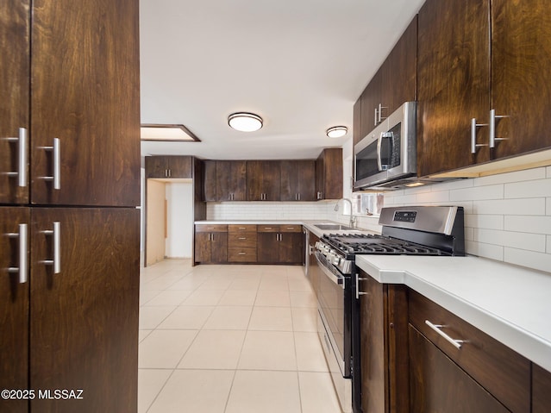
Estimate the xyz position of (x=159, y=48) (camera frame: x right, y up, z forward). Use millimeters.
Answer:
(-756, 1025, 1457)

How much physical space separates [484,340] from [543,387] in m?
0.13

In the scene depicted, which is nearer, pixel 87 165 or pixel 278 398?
pixel 87 165

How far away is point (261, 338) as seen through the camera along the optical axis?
197 centimetres

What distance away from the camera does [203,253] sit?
4538 mm

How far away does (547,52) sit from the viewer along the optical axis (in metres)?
0.60

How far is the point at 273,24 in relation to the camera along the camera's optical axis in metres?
1.27

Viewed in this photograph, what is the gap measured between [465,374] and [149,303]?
10.1 feet

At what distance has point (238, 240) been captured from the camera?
14.8 feet

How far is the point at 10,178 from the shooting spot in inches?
22.2

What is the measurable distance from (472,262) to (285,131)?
98.6 inches

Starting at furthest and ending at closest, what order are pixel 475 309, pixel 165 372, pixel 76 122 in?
1. pixel 165 372
2. pixel 76 122
3. pixel 475 309

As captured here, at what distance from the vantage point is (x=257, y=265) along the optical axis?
177 inches

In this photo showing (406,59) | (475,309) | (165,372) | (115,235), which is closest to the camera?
(475,309)

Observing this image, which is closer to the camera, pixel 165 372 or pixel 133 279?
pixel 133 279

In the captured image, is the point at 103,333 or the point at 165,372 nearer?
the point at 103,333

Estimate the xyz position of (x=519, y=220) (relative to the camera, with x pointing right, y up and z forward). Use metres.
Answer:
(1.04, -0.06, 0.95)

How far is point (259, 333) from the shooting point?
2.04 meters

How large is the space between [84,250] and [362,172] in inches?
72.5

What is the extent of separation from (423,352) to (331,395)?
893 mm

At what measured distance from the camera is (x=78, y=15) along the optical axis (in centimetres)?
72

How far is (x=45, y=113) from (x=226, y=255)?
4104 millimetres

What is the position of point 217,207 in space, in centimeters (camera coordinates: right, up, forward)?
(-132, -2, 511)
